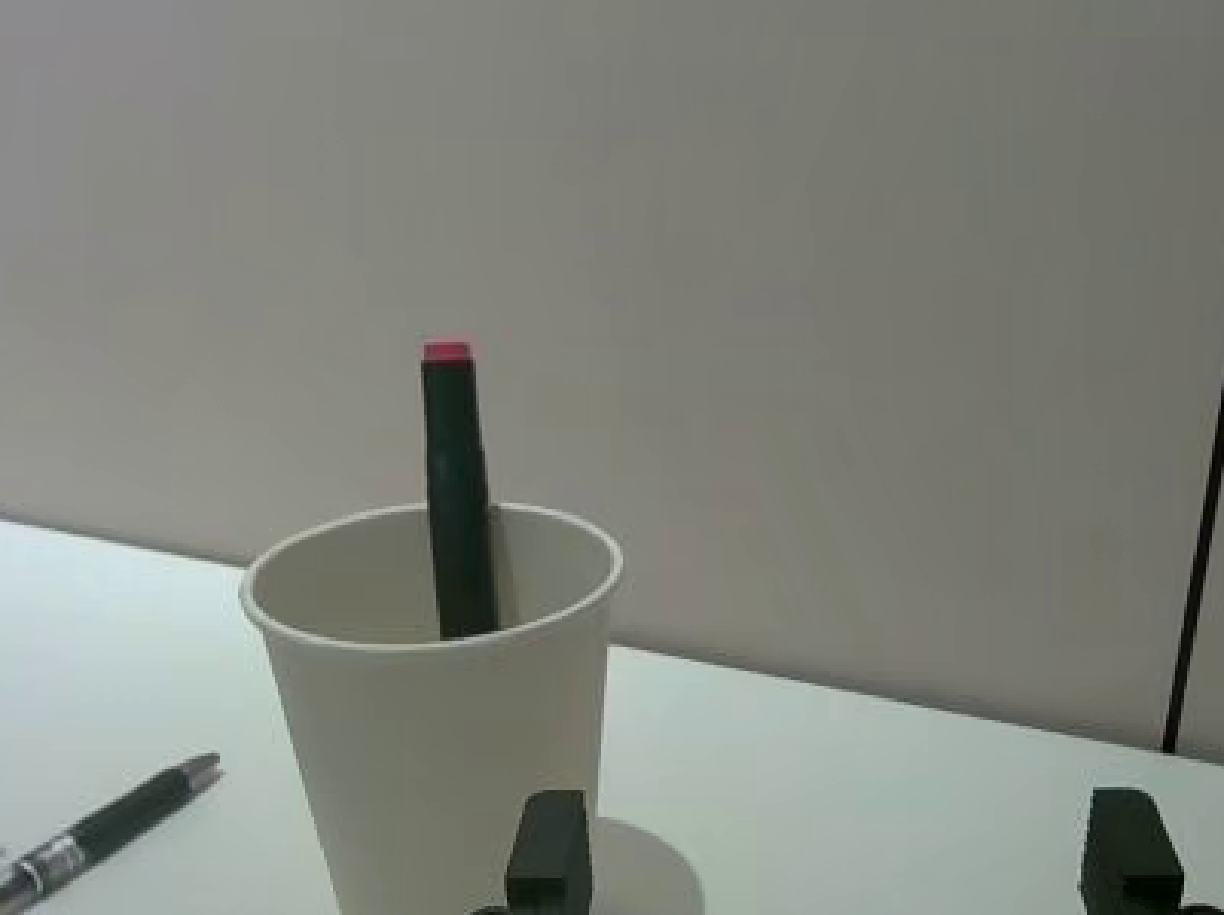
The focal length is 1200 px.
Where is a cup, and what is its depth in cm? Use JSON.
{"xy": [428, 739], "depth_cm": 26.0}
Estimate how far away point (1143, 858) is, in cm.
15.5
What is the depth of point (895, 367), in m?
0.418
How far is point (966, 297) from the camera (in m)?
0.399
